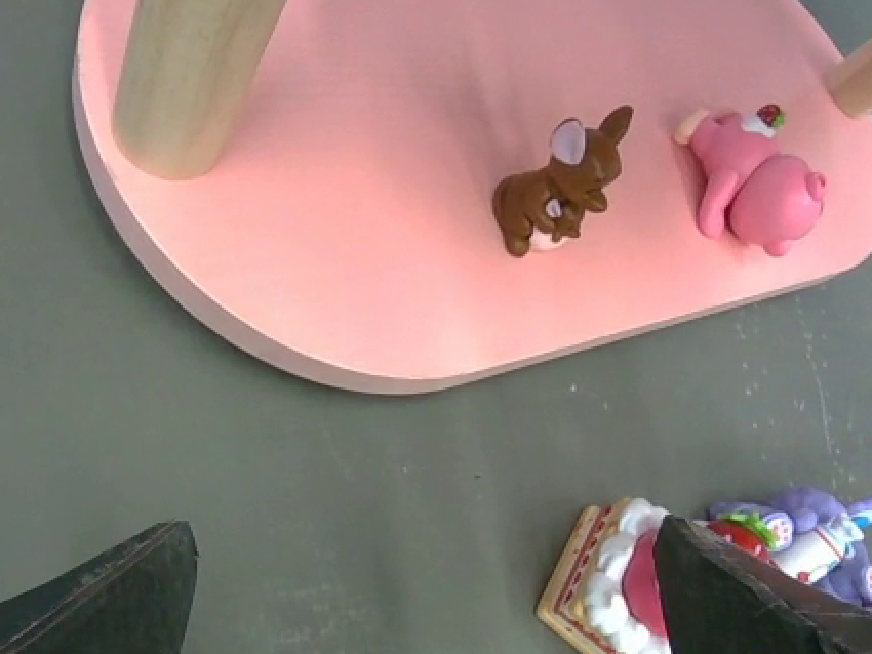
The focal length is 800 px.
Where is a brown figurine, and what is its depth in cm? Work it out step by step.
Position in the image: (561, 189)
Edge pixels: (505, 242), (629, 123)
Size in the image = sqrt((629 - 505)**2 + (242 - 123)**2) = 172 px
Physical size ~ 5.2 cm
Depth = focal length * physical size / size in the image = 800 * 5.2 / 172 = 24.2 cm
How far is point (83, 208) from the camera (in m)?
0.234
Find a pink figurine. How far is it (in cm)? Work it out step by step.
Position in the image: (756, 175)
Edge pixels: (738, 113), (774, 256)
Size in the image = sqrt((774 - 738)**2 + (256 - 113)**2) = 147 px
Physical size ~ 5.8 cm
Depth = focal length * physical size / size in the image = 800 * 5.8 / 147 = 31.6 cm
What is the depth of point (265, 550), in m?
0.232
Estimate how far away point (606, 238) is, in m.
0.293
